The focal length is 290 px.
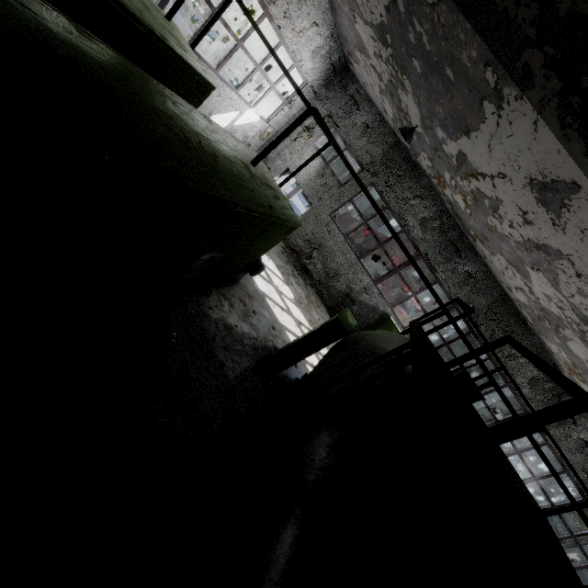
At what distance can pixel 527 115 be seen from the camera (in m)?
4.36

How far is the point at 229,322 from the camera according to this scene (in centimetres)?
761

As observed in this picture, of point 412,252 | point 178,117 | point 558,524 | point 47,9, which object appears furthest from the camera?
point 558,524

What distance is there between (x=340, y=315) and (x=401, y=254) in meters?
15.5

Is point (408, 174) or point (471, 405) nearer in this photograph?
point (471, 405)

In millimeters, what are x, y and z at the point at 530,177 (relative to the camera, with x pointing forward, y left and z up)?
(5305, -4269, 2097)

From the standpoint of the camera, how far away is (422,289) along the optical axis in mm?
13273

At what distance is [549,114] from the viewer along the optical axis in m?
3.95

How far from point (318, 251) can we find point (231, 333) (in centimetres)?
840

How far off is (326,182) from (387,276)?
5349 mm

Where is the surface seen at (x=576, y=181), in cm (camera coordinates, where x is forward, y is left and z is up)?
(427, -410, 163)

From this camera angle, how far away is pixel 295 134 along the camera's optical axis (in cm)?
1445

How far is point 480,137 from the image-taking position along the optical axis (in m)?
6.11

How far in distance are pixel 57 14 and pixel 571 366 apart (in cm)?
1470

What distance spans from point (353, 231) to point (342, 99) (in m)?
5.98

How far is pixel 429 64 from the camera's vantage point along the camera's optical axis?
6.19 metres

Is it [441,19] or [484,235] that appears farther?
[484,235]

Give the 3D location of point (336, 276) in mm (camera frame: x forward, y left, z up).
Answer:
(14523, -2110, 885)

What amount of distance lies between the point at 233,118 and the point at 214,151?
964 cm

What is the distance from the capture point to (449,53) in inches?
207

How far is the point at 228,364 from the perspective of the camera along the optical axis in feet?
22.0

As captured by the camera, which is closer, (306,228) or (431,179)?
(431,179)

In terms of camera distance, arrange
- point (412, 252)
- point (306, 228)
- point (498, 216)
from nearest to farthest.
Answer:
point (498, 216) → point (306, 228) → point (412, 252)
